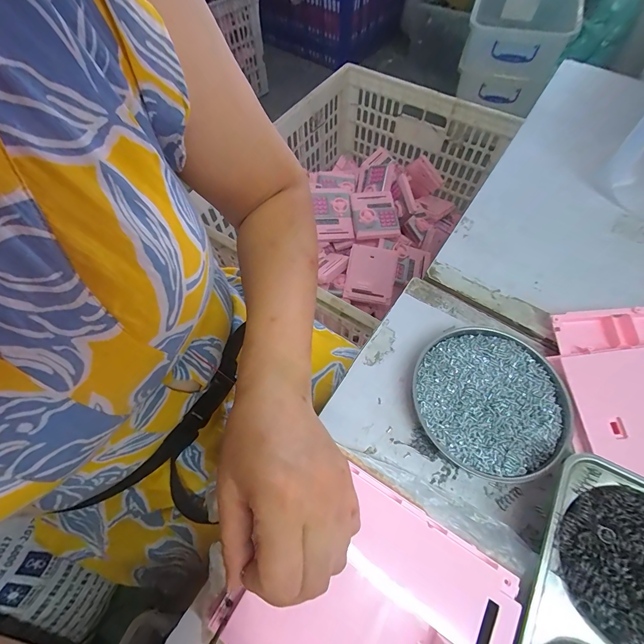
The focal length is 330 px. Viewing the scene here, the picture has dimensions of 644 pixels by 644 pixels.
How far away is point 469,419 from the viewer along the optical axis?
294 mm

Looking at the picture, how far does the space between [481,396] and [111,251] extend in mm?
305

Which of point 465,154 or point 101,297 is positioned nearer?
point 101,297

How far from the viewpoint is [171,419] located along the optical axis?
0.27 metres

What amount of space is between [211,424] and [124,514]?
10.8 cm

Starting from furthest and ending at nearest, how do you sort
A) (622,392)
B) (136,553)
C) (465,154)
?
1. (465,154)
2. (136,553)
3. (622,392)

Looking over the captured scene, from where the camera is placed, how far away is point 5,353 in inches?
5.69

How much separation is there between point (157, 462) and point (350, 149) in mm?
1301

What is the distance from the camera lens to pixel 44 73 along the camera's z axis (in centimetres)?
13.9

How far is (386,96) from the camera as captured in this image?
3.476 feet

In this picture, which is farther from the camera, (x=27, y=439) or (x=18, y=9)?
(x=27, y=439)

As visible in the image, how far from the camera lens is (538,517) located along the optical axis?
0.875ft

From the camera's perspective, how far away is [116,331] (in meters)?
0.18

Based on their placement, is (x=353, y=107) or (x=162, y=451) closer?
(x=162, y=451)

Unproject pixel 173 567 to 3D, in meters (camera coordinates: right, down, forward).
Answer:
(-0.148, 0.244, 0.324)

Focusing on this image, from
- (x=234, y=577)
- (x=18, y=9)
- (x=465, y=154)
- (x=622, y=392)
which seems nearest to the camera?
(x=18, y=9)

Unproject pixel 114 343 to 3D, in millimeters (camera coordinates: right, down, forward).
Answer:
(-114, 12, 179)

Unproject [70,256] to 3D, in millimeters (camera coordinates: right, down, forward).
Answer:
(-120, -31, 155)

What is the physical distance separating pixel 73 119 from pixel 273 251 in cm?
15.2

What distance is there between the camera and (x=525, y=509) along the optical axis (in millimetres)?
270

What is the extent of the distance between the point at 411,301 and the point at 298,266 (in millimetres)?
148

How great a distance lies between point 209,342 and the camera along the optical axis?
293mm

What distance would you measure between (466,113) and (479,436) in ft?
3.31
